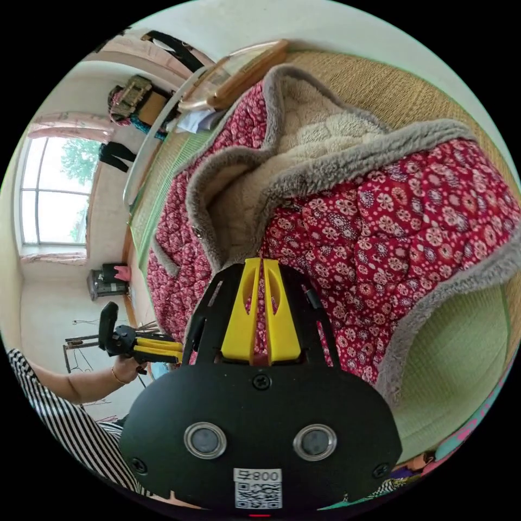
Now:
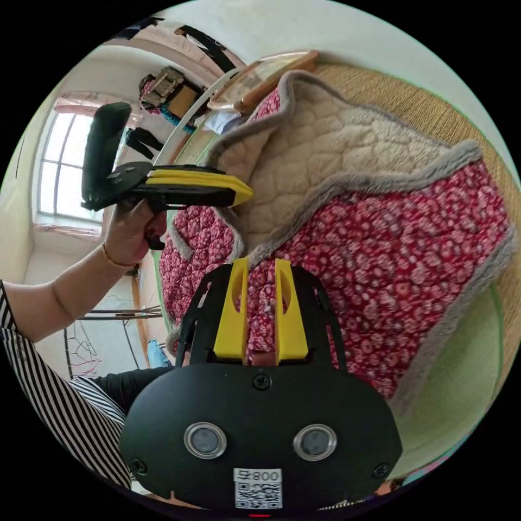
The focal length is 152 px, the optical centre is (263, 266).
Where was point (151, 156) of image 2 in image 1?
[126, 168]
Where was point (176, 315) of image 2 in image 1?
[171, 331]
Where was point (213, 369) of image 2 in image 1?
on the gripper
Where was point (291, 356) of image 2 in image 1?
on the gripper
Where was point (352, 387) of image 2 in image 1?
on the gripper
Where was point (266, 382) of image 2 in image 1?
on the gripper
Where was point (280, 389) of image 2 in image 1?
on the gripper
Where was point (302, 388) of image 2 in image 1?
on the gripper
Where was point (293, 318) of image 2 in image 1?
moved
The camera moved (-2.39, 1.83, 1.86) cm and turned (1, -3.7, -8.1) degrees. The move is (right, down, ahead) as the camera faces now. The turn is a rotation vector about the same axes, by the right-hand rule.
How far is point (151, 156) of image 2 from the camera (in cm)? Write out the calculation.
In image 1: (126, 168)
Lens distortion: too large to triangulate
Estimated depth ≈ 145.2 cm
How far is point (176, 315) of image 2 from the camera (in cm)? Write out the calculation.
In image 1: (171, 331)
Lens distortion: too large to triangulate
Estimated depth ≈ 33.6 cm
